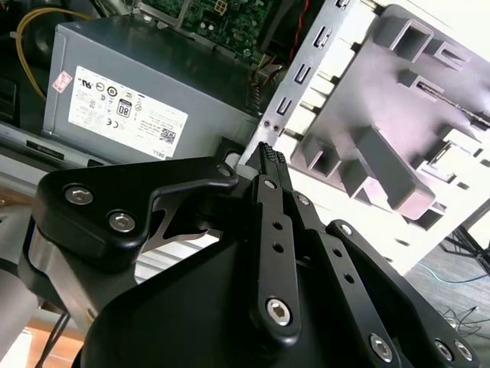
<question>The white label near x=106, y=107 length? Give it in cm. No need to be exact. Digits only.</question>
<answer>8</answer>
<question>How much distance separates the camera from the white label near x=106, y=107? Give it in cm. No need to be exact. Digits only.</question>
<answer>21</answer>
